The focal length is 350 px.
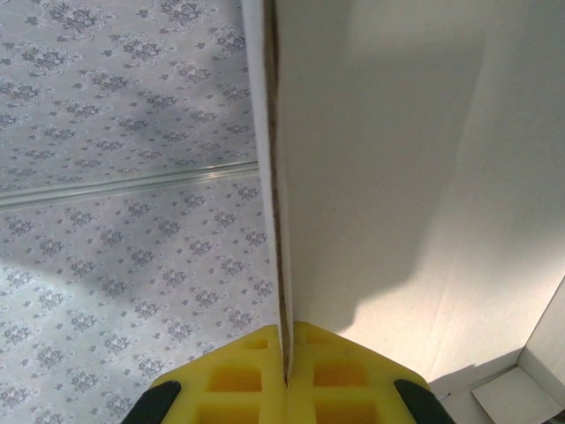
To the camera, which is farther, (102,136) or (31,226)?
(31,226)

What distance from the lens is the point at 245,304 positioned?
2.485 ft

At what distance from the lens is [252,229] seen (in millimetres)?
816

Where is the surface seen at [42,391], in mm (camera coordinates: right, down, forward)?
(-472, 351, 668)

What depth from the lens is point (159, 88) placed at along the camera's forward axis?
1.854 ft

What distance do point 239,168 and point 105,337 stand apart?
0.477 m

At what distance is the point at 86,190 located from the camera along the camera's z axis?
2.649 feet

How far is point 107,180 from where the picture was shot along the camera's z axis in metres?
0.808

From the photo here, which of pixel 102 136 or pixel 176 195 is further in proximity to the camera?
pixel 176 195

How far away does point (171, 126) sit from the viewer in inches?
26.32

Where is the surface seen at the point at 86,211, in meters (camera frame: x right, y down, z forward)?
(-0.460, -0.002, 0.800)

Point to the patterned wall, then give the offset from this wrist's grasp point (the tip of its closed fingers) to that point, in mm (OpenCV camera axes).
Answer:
[115,177], offset (-398, -119, 714)

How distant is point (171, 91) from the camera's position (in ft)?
1.894

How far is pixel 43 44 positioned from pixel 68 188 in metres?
0.430

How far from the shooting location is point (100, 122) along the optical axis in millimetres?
616

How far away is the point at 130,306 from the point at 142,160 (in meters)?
0.319

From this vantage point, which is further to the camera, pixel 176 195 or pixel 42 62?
pixel 176 195

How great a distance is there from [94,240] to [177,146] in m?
0.293
